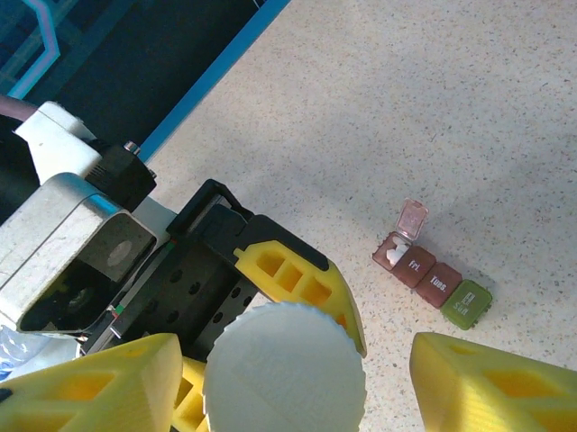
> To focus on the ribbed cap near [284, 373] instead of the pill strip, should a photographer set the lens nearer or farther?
Nearer.
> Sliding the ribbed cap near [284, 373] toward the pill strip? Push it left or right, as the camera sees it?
Right.
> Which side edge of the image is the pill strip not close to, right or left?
Left.
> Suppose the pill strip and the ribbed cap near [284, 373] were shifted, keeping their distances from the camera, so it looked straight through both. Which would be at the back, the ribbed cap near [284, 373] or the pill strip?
The pill strip.
